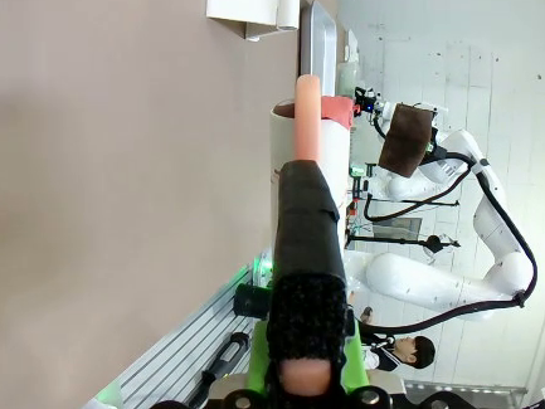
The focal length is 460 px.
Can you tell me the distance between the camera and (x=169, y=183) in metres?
0.442

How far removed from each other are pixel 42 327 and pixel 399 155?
2.910 ft

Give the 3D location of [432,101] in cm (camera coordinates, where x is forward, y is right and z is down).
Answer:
(364.2, 135.1, -86.9)

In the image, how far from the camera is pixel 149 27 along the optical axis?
37.4 cm

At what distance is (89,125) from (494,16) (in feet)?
12.891

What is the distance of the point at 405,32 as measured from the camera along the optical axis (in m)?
3.619

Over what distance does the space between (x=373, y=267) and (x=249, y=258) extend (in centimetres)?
52.6

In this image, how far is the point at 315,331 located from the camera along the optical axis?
0.106 meters

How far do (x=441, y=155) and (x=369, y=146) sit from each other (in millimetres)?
2274

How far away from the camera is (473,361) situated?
12.751 ft

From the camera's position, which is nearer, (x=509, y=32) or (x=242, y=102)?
(x=242, y=102)

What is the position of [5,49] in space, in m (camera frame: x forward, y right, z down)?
(0.228, -0.158, -0.091)

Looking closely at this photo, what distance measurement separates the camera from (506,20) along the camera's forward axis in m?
3.301

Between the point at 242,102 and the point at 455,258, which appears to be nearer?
the point at 242,102

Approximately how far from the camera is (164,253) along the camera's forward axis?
444mm

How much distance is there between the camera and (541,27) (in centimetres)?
319.8

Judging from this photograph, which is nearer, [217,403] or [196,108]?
[217,403]

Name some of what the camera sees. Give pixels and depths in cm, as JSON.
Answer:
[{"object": "pale orange strip", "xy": [307, 111], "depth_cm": 19.2}]
